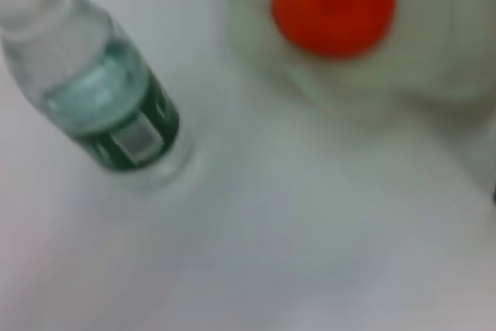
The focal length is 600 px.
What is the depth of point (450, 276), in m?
0.331
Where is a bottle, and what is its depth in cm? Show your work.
Position in the image: (76, 67)
Edges: (30, 103), (118, 25)
Apparent size = sqrt((118 - 30)**2 + (103 - 25)**2) = 118 px
True size ~ 5.8 cm
Distance = focal length * true size / apparent size = 600 * 5.8 / 118 = 29.5 cm
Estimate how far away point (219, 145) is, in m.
0.399
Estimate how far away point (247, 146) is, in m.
0.395
